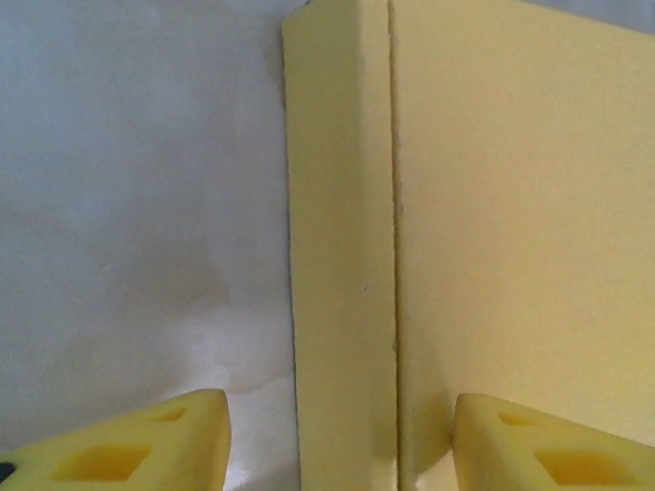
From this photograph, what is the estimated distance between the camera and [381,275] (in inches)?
3.37

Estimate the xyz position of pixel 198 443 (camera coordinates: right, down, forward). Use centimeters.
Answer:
(-2.0, 3.1, 7.7)

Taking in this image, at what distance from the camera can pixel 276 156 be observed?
10.8 cm

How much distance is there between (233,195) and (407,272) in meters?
0.041

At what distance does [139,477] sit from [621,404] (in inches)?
5.25

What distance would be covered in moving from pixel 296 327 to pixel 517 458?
0.185ft

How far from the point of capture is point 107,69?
0.088m

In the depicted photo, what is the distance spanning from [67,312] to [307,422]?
0.055 metres

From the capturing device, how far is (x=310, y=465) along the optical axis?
0.114m

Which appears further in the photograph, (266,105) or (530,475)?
(266,105)

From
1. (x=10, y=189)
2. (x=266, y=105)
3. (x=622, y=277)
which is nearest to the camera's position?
(x=10, y=189)

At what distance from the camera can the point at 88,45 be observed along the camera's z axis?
0.283 ft

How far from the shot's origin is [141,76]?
9.2 cm

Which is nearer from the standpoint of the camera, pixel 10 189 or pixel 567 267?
pixel 10 189

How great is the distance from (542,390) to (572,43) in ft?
0.263

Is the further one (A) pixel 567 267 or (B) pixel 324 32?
(A) pixel 567 267

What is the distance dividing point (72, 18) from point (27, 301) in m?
0.049

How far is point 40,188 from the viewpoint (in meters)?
0.085

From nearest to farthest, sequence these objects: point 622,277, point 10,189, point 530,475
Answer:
point 530,475 < point 10,189 < point 622,277

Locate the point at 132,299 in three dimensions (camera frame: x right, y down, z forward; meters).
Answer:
(-0.037, 0.010, 0.096)

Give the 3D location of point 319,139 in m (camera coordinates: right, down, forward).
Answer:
(-0.001, -0.020, 0.094)

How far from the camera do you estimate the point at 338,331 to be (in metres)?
0.095

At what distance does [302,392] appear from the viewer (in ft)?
0.367
